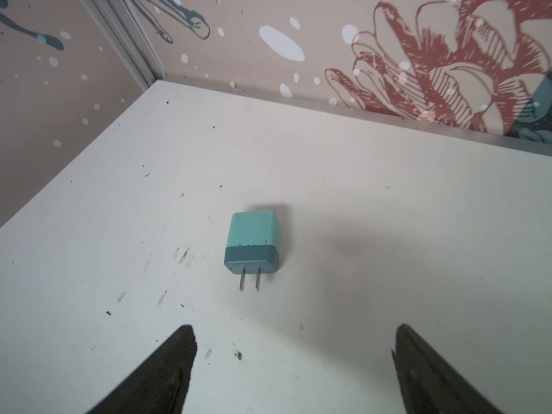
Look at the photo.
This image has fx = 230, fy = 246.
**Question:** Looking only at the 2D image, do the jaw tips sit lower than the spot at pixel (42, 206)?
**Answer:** Yes.

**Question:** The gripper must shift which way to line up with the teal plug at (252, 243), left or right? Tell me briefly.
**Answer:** Hmm, left.

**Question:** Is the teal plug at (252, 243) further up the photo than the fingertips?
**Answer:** Yes.

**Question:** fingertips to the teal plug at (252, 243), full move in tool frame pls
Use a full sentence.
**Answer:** It's 32 mm left, 24 mm down and 92 mm forward in the gripper's frame.

